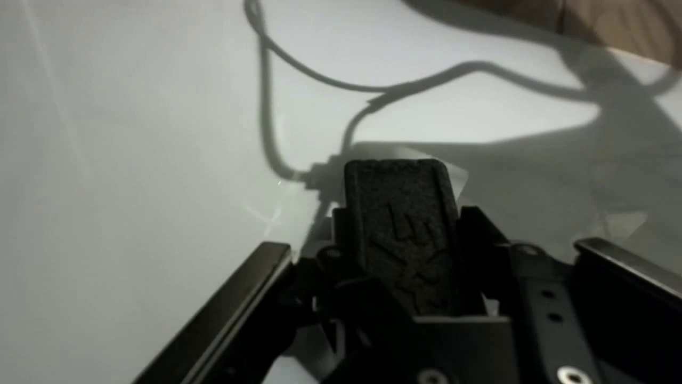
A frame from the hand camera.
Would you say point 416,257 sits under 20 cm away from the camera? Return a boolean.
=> true
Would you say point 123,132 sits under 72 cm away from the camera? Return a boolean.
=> true
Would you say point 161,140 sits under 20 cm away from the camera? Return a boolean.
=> false
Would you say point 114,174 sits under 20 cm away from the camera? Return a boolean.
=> false
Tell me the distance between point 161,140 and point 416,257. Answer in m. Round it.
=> approximately 0.33 m
